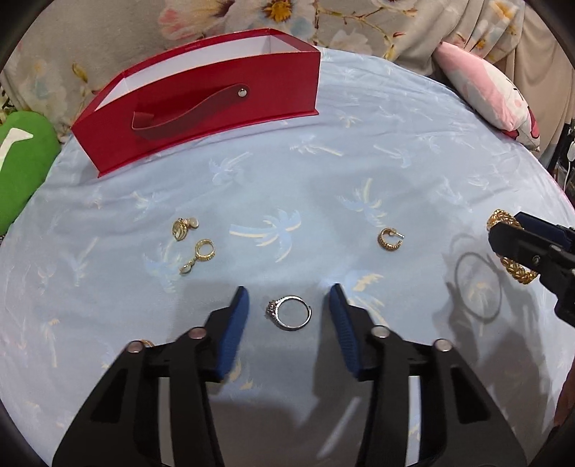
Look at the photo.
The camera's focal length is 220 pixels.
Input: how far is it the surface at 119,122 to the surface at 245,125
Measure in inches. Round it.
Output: ~6 in
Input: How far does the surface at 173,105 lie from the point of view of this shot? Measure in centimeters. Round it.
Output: ~20 cm
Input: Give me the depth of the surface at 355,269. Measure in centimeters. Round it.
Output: ~13 cm
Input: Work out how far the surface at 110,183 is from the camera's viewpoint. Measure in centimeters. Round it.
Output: ~20 cm
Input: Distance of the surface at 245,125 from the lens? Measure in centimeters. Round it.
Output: ~25 cm
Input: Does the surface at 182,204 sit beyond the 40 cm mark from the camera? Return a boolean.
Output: false
